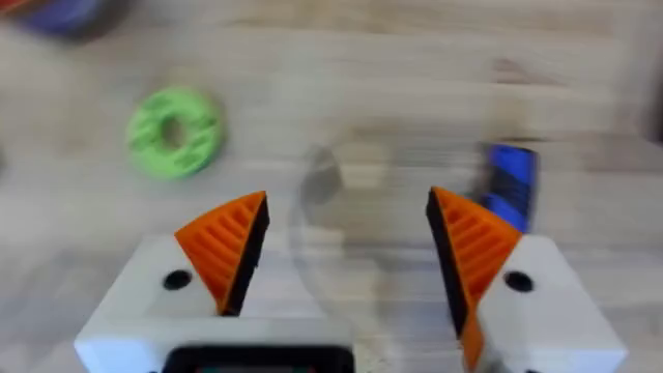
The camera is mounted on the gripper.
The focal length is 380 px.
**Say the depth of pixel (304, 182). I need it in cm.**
about 40.8 centimetres

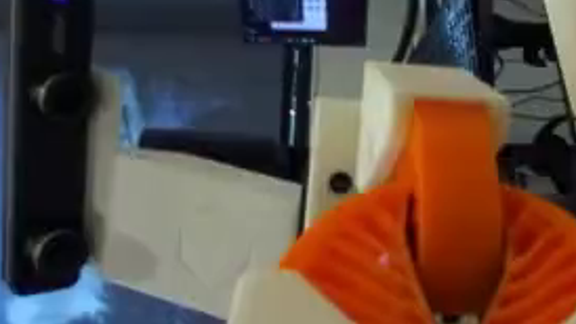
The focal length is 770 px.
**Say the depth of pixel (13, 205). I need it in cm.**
about 31.5 centimetres

